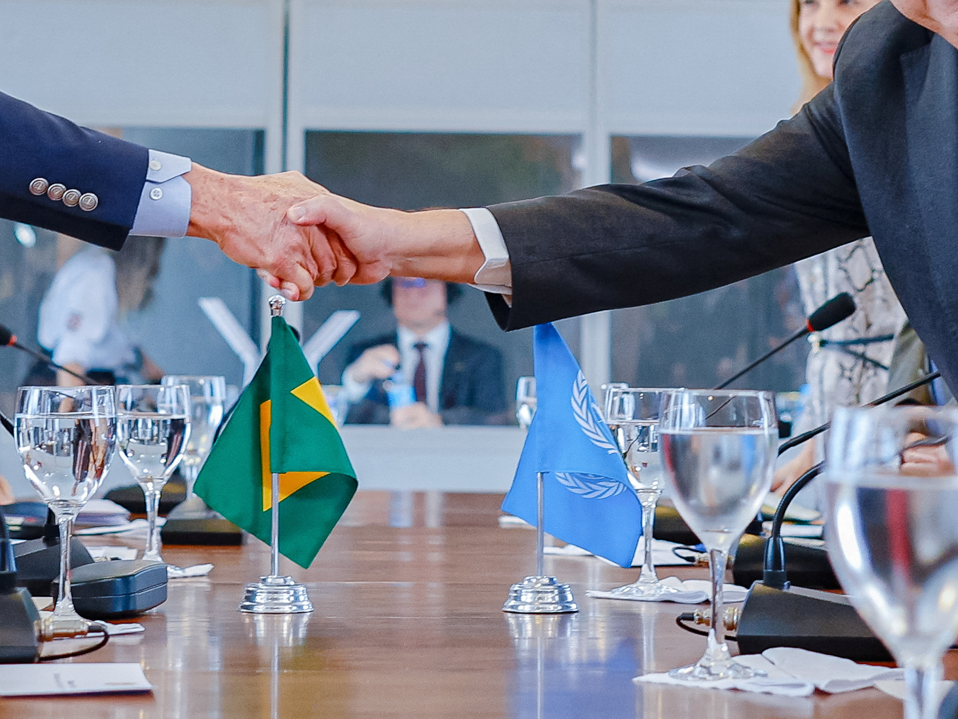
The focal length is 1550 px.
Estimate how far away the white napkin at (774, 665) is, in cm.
99.9
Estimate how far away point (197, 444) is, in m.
2.033
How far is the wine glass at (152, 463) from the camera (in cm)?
137.9
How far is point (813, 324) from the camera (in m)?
1.741
